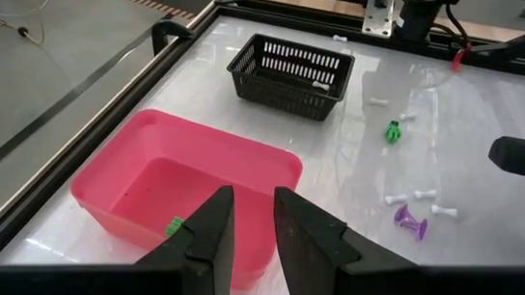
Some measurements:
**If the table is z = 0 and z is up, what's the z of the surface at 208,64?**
Its height is 0.0 cm.

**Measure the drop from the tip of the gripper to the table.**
I'd estimate 20.1 cm.

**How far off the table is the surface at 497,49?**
Its height is 2.7 cm.

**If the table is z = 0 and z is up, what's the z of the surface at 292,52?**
Its height is 3.7 cm.

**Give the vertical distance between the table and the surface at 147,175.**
Its height is 0.0 cm.

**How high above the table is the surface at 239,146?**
Its height is 5.7 cm.

